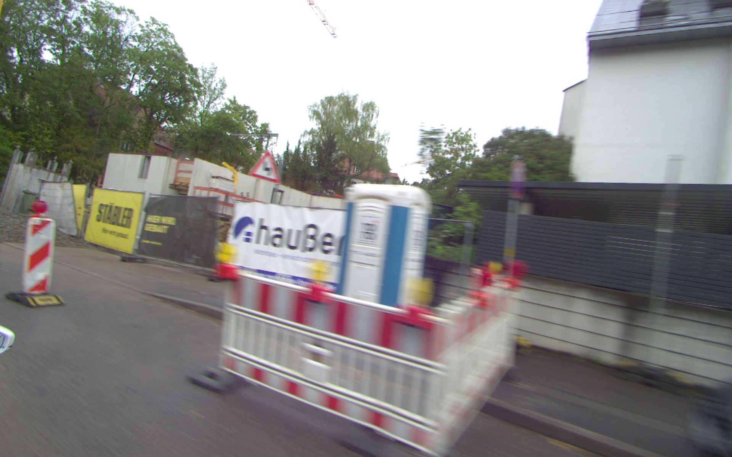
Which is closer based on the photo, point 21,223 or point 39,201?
point 21,223

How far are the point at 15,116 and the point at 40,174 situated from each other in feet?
72.6

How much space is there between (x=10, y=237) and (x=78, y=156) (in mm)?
21059

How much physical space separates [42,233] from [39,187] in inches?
383

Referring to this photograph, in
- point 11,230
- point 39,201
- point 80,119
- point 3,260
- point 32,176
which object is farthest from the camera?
point 80,119

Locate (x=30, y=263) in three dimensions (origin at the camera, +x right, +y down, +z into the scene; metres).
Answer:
(-7.51, 0.53, 8.38)

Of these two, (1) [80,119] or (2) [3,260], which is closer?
(2) [3,260]

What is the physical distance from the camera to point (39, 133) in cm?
2587

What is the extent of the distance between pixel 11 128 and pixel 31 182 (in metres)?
14.2

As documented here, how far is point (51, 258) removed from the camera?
9.34 metres

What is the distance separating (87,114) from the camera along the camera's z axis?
92.8 feet

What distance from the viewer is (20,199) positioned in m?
17.9

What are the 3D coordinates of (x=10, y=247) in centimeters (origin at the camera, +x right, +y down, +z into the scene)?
(-981, 22, 1031)

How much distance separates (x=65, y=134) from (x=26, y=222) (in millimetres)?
20042

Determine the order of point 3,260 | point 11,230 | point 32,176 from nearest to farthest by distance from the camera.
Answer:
point 3,260
point 11,230
point 32,176

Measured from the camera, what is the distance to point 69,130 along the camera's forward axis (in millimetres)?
27525

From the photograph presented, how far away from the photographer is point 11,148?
22.9 metres

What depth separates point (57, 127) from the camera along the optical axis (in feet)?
91.7

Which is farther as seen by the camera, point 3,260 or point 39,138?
point 39,138

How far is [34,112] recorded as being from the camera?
25.5 meters

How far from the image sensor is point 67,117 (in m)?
27.0

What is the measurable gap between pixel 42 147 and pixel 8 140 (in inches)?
82.9

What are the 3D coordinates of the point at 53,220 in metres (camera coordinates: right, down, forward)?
(-11.56, -0.65, 13.83)
